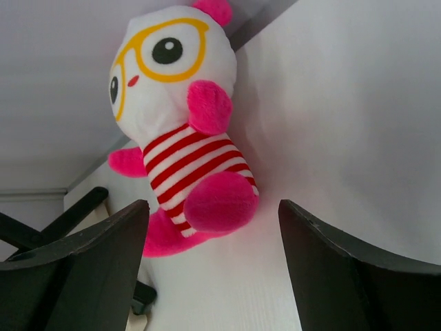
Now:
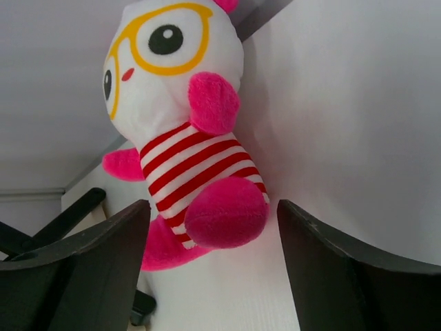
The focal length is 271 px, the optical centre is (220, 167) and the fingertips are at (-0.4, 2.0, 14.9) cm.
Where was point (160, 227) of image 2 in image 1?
[161, 218]
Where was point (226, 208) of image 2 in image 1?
[220, 197]
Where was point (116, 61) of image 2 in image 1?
[123, 68]
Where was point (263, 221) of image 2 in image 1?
[252, 209]
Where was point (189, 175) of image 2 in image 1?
[187, 170]
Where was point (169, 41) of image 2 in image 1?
[170, 52]
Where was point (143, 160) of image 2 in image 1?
[146, 157]
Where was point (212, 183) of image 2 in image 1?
[208, 177]
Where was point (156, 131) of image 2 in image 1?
[158, 131]
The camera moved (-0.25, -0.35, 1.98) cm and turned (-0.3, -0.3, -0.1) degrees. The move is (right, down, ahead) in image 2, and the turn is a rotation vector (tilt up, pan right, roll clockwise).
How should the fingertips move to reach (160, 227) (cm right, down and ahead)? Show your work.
Match in image 1: (161, 218)
Lens distortion: small
With the camera's turn undone = (161, 218) rotated by (0.3, 0.3, 0.1) degrees = (162, 216)
Parallax in y = 216 - 227 = -11 px
Pixels from centre = 216 - 167 = 49 px
Depth = (focal length * move down - pixels from centre * move ahead) / parallax = (271 * (-0.35) - 49 * 1.98) / (-11) = (-94.85 - 97.02) / (-11) = -191.87 / (-11) = 17.4 cm
Right of the camera = (x - centre x) * depth / focal length = (160 - 220) * 17.4 / 271 = -3.9 cm
Down from the camera = (y - centre y) * depth / focal length = (227 - 167) * 17.4 / 271 = 3.9 cm
Offset = (right, down, depth) - fingertips = (-3.9, 3.9, 17.4) - (-0.4, 2.0, 14.9) = (-3.5, 1.9, 2.5) cm
Is that point where the fingertips would close? no
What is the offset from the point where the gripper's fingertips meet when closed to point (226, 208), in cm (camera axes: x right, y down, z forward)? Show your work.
Match in image 1: (220, 197)
Lens distortion: small
With the camera's turn undone = (220, 197) rotated by (0.3, 0.3, 0.1) degrees = (221, 196)
Parallax in y = 196 - 208 = -12 px
Pixels from centre = 196 - 167 = 29 px
Depth = (focal length * move down - pixels from centre * move ahead) / parallax = (271 * (-0.35) - 29 * 1.98) / (-12) = (-94.85 - 57.42) / (-12) = -152.27 / (-12) = 12.7 cm
Right of the camera = (x - centre x) * depth / focal length = (226 - 220) * 12.7 / 271 = 0.3 cm
Down from the camera = (y - centre y) * depth / focal length = (208 - 167) * 12.7 / 271 = 1.9 cm
Offset = (right, down, depth) - fingertips = (0.3, 1.9, 12.7) - (-0.4, 2.0, 14.9) = (0.7, -0.1, -2.2) cm
Is that point where the fingertips would close? maybe
